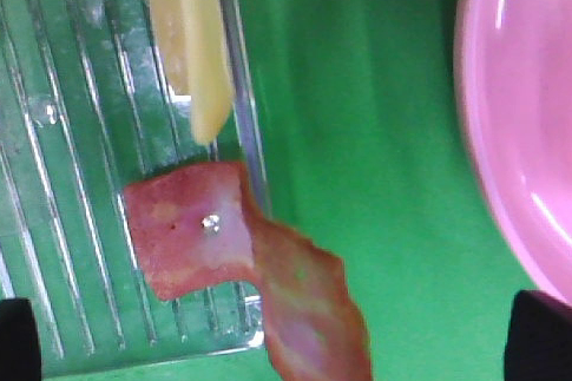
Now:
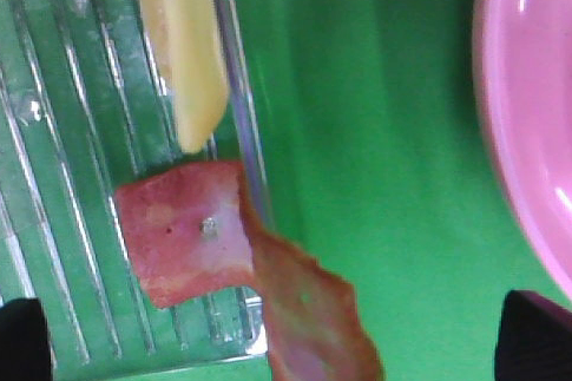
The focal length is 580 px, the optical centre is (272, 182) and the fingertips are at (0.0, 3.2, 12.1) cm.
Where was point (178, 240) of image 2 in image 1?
[181, 236]
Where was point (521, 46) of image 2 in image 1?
[499, 60]
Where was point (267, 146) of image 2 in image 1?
[266, 148]
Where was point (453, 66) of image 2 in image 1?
[438, 77]
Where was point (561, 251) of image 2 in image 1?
[537, 250]
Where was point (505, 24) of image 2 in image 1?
[483, 39]
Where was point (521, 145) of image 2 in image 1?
[499, 151]
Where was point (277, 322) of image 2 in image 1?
[274, 302]
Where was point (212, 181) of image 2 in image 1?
[215, 180]
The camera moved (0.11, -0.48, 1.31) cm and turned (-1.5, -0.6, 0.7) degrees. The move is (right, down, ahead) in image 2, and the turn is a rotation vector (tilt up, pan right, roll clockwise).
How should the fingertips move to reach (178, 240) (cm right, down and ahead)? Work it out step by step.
Match in image 1: (181, 236)
Lens distortion: small
Without the rotation = (181, 236) rotated by (1.5, 0.6, -0.7) degrees = (188, 222)
Shift in y = 222 - 240 = -18 px
Pixels from centre = 222 - 182 = 40 px
Depth = (focal length * move down - pixels from centre * move ahead) / shift = (580 * (-0.48) - 40 * 1.31) / (-18) = (-278.4 - 52.4) / (-18) = -330.8 / (-18) = 18.4 cm
Right of the camera = (x - centre x) * depth / focal length = (178 - 272) * 18.4 / 580 = -3.0 cm
Down from the camera = (y - centre y) * depth / focal length = (240 - 182) * 18.4 / 580 = 1.8 cm
From the fingertips = (right, down, depth) - fingertips = (-3.0, 1.8, 18.4) - (0.0, 3.2, 12.1) = (-3.0, -1.4, 6.3) cm
If I closed now, would that point be between the fingertips? no
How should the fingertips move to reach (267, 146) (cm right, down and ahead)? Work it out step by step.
Match in image 1: (266, 148)
Lens distortion: small, but the shift is too small to rely on once the turn is undone
Depth by eye ≈ 17.3 cm
Right of the camera = (x - centre x) * depth / focal length = (267 - 272) * 17.3 / 580 = -0.1 cm
Down from the camera = (y - centre y) * depth / focal length = (146 - 182) * 17.3 / 580 = -1.1 cm
From the fingertips = (right, down, depth) - fingertips = (-0.1, -1.1, 17.3) - (0.0, 3.2, 12.1) = (-0.1, -4.3, 5.2) cm
If I closed now, would that point be between the fingertips? no
